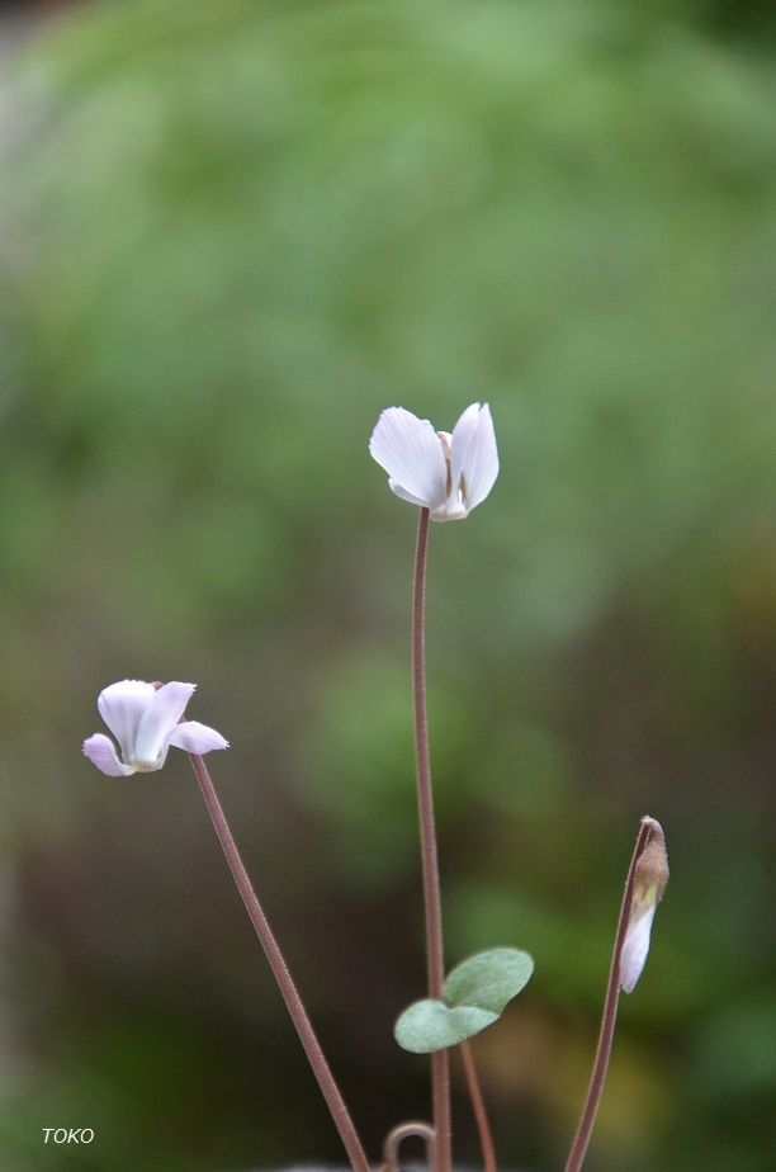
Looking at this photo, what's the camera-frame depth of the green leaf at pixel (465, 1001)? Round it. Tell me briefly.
The depth is 23 cm.

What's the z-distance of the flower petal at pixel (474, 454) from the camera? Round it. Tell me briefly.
About 22 cm.

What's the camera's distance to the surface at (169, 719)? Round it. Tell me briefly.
Roughly 22 cm.

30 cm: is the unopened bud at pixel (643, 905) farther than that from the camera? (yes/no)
No

